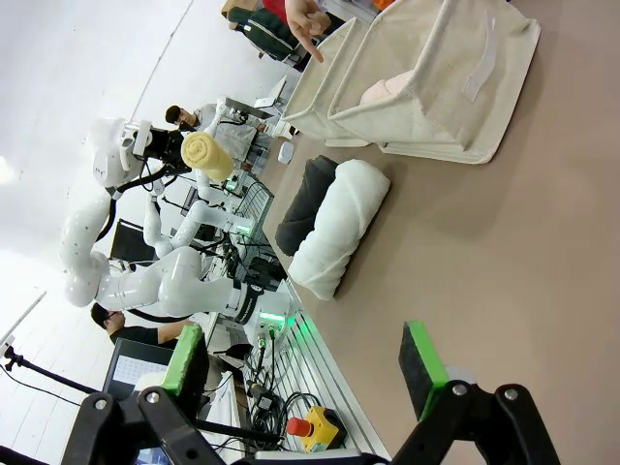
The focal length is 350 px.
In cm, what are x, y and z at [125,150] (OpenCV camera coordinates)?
(-42.7, -20.5, 71.3)

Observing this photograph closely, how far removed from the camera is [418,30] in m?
0.506

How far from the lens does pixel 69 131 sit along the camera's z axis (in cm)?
373.1

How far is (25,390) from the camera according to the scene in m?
2.502

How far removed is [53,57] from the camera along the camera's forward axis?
10.668 feet

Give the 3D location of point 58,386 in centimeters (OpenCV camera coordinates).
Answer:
(-262.7, 152.4, 275.4)

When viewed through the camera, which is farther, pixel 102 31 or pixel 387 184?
pixel 102 31

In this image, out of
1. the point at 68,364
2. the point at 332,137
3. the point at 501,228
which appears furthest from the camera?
the point at 68,364

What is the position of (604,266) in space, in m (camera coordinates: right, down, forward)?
(0.218, 0.020, 0.195)

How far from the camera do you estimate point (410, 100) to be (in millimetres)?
311

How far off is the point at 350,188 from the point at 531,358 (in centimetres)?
33.8

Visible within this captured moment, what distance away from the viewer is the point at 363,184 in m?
0.492

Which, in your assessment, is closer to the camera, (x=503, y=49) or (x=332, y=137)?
(x=503, y=49)

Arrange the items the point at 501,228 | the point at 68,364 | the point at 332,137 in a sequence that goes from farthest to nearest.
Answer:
1. the point at 68,364
2. the point at 332,137
3. the point at 501,228

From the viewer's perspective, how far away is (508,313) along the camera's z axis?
10.50 inches

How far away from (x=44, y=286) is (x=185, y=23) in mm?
4179

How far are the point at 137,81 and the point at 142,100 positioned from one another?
0.874 feet

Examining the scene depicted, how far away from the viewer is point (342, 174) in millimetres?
515

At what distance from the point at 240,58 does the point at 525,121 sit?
457.7 cm

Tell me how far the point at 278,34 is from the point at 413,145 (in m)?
3.171

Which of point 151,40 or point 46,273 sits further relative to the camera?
point 46,273

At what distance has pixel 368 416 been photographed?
1.231 ft

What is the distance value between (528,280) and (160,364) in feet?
4.426
